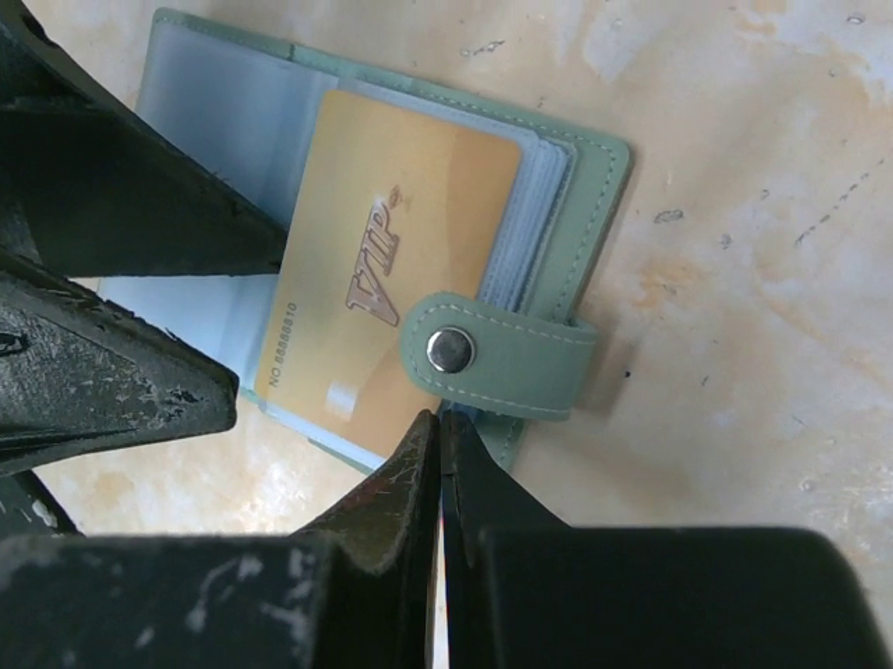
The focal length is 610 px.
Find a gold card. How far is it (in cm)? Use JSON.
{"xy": [409, 174], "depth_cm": 14.4}
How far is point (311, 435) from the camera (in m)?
0.166
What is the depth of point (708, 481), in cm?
13.4
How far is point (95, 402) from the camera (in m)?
0.104
